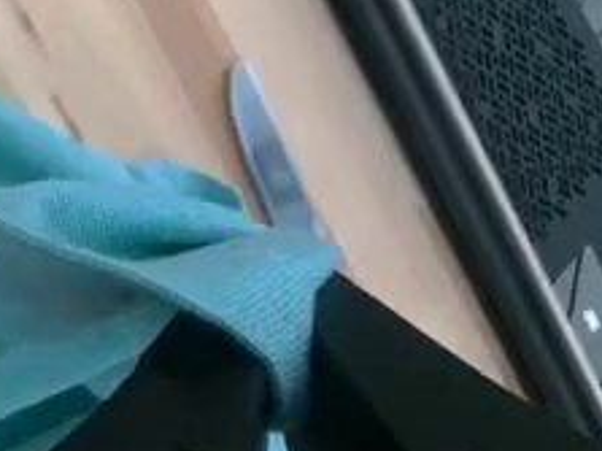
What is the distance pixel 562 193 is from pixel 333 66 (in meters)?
0.448

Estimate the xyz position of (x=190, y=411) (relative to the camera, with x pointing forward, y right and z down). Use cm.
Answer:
(6.6, -0.8, 1.4)

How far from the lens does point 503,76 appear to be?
742mm

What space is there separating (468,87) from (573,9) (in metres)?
0.153

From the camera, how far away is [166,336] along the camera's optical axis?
79 millimetres

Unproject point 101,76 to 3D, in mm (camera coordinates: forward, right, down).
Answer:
(315, -75, -55)

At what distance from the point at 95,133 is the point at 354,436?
0.842 ft

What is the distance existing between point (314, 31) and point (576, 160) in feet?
1.548

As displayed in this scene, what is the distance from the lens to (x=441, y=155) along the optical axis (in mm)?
388

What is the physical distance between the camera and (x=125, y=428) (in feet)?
0.208

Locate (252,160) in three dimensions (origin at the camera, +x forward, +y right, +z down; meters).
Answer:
(0.346, -0.020, -0.026)

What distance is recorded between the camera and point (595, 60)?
2.641 ft

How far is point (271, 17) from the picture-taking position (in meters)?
0.358

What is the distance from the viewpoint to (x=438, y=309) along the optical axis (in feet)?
1.319

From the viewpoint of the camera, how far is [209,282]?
0.302 feet

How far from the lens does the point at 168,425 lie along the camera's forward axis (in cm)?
6.4

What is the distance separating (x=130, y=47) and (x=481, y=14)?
474 millimetres
